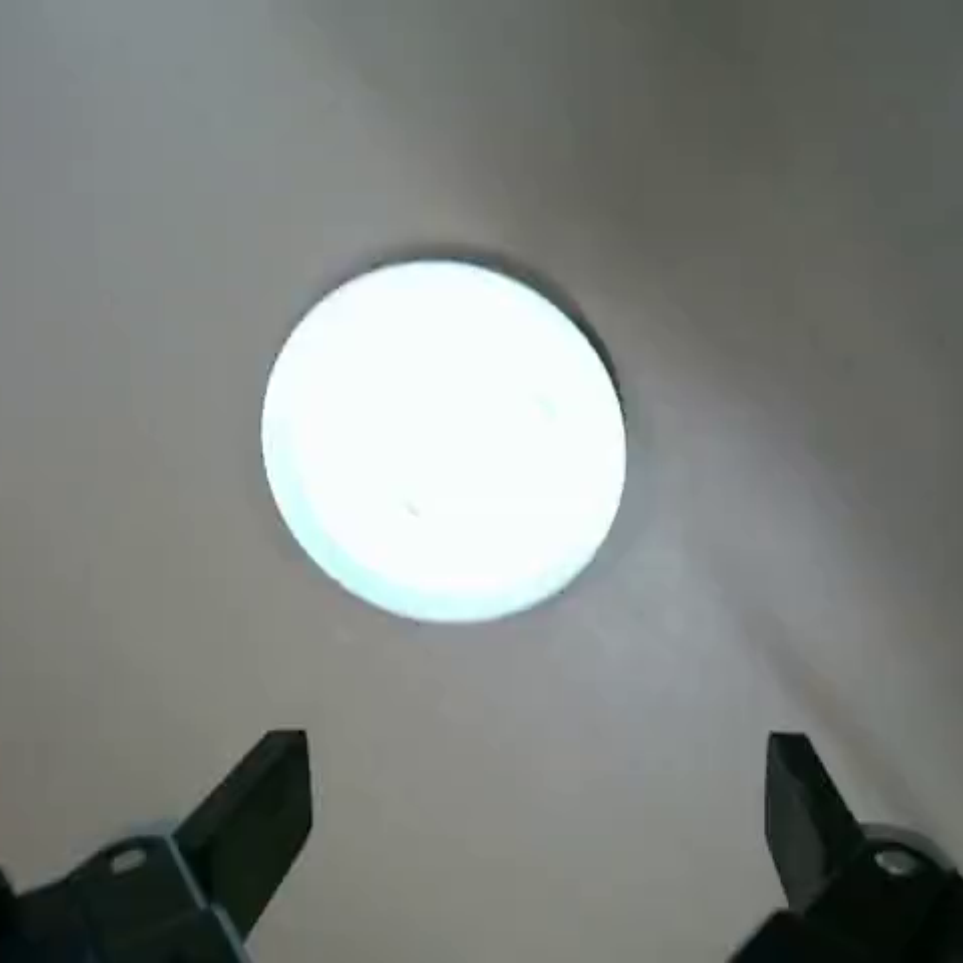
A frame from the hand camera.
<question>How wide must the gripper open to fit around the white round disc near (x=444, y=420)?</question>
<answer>18.5 cm or so.</answer>
